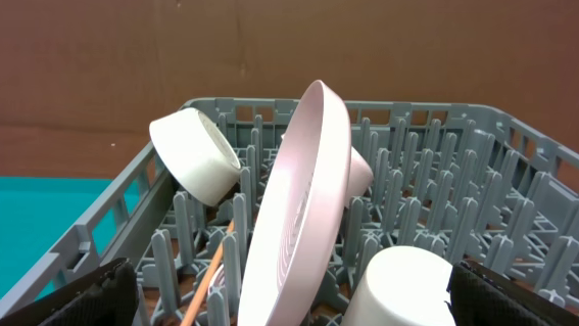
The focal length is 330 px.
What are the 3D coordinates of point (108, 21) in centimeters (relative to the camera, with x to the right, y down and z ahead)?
(-30.9, -24.1, 56.1)

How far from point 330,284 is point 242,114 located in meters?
0.32

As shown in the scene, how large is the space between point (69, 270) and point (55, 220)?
0.724 feet

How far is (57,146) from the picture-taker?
0.60m

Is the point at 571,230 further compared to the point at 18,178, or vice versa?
the point at 18,178

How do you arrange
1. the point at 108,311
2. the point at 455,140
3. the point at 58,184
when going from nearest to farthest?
1. the point at 108,311
2. the point at 58,184
3. the point at 455,140

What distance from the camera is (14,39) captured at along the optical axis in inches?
23.40

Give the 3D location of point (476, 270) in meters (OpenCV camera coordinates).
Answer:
(0.048, 0.027, 0.084)

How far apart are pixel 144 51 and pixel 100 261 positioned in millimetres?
432

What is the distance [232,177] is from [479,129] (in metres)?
0.41

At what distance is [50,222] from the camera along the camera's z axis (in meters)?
0.40

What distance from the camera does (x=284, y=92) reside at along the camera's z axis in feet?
1.94

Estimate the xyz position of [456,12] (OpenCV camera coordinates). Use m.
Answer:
(0.262, -0.235, 0.506)

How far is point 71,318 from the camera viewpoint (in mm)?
69

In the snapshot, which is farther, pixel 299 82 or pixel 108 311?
pixel 299 82

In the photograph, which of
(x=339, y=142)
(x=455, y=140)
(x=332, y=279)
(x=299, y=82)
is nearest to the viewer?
(x=339, y=142)

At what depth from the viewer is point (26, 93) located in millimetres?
642

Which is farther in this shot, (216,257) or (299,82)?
(299,82)

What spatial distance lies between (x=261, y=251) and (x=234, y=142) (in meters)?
0.28

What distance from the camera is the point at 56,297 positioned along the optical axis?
6.9 centimetres

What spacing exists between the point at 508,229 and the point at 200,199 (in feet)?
1.13

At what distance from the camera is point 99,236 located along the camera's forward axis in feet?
1.24

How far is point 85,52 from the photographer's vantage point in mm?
591
